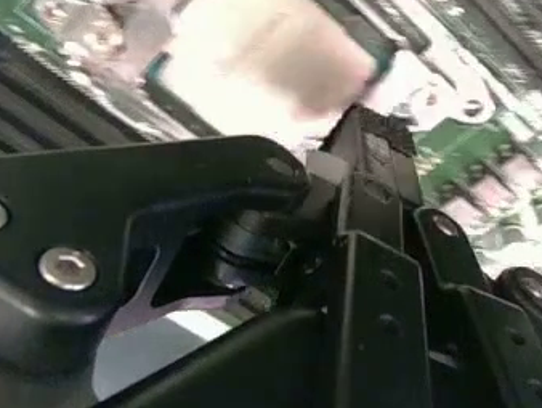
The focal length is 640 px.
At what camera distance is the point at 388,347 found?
0.08 meters

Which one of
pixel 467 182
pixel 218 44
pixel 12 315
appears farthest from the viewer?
pixel 467 182

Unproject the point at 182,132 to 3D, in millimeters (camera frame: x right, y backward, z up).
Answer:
(-24, -178, 20)

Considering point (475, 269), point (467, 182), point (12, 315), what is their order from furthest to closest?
point (467, 182)
point (475, 269)
point (12, 315)

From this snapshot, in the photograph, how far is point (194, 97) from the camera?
0.545ft

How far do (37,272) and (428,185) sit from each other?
131mm

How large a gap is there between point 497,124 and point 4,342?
0.14 meters

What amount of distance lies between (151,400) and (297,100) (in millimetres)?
108

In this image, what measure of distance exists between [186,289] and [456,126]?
3.70 inches

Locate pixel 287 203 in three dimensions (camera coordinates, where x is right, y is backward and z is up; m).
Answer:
(0.003, -0.113, 0.000)

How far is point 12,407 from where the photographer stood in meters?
0.07

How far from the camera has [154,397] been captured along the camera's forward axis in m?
0.07

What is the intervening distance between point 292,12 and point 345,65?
19 millimetres

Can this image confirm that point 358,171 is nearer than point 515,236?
Yes

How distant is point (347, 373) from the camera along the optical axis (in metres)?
0.07

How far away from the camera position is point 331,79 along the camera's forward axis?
0.16 m

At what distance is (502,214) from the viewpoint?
187mm

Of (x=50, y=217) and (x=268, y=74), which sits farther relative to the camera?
(x=268, y=74)

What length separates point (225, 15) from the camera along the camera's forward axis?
0.15 m

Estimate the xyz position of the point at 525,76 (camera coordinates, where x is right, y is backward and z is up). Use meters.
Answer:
(0.065, -0.157, 0.033)

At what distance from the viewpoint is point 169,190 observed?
0.313 feet

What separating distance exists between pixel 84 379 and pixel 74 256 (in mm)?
15

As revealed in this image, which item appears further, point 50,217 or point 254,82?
point 254,82
